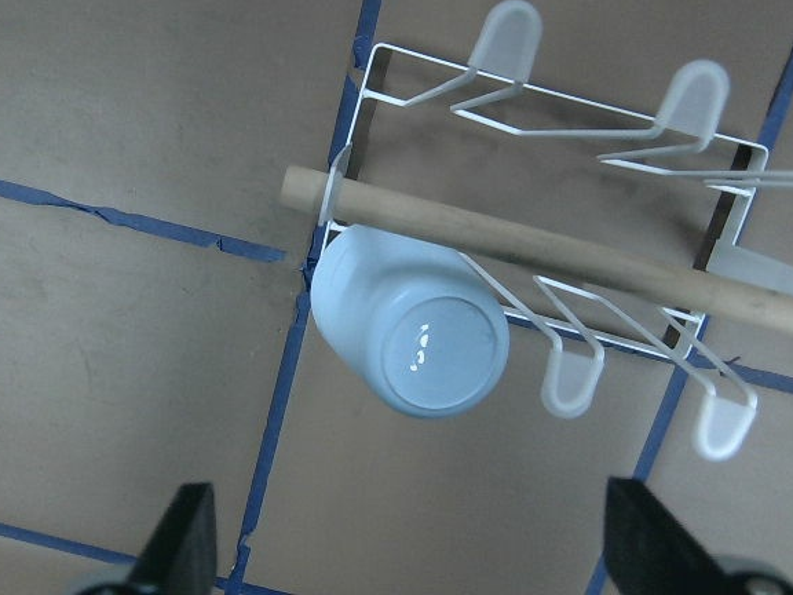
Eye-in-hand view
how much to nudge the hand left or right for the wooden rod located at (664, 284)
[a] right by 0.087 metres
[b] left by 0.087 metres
[a]

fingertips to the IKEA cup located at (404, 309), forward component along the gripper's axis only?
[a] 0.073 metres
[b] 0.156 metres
[a]

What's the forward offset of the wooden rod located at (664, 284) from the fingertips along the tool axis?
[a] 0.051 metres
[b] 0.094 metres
[a]

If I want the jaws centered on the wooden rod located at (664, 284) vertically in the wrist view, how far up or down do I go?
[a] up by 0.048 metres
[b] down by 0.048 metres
[a]

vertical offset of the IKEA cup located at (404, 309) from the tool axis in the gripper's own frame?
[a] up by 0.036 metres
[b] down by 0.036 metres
[a]

